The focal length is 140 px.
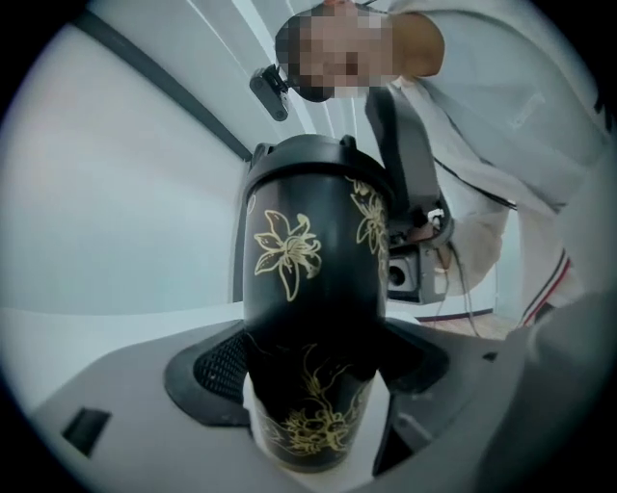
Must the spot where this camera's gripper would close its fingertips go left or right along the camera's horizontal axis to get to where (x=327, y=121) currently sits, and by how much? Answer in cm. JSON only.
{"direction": "right", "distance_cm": 11.4}

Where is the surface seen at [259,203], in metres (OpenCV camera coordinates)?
(-0.035, -0.030, 0.092)

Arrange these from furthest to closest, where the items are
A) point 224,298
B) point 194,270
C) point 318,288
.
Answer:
point 224,298 → point 194,270 → point 318,288

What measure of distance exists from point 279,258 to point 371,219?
0.206 feet

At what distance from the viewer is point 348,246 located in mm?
81

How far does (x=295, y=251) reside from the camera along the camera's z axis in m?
0.079

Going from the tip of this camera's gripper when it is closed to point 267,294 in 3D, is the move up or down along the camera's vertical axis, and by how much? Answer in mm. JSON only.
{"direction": "up", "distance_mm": 26}

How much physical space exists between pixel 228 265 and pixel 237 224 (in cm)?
28.4

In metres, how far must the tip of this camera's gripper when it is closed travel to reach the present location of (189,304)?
0.839

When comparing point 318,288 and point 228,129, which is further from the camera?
point 228,129

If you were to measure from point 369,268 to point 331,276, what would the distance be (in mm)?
26

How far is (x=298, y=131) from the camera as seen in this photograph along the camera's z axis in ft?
3.407

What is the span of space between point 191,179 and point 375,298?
3.110 ft

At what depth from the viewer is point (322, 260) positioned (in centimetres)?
7.8

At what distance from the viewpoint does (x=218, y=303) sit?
0.766 m

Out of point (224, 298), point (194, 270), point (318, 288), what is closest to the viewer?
point (318, 288)

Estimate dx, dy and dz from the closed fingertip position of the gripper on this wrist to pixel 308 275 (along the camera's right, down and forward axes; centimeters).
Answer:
(-0.9, -3.8, -3.3)

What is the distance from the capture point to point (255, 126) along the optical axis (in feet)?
2.585

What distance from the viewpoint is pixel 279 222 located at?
82 millimetres

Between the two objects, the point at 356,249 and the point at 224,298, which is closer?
the point at 356,249

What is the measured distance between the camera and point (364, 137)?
3.417 feet

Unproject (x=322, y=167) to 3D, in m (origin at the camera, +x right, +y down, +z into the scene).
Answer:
(0.007, -0.049, 0.081)

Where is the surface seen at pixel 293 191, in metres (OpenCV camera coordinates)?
(-0.011, -0.033, 0.081)

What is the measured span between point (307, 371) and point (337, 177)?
0.121 metres

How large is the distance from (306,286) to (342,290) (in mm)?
20

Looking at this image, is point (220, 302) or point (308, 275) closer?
point (308, 275)

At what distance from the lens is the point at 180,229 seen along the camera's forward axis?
0.574 m
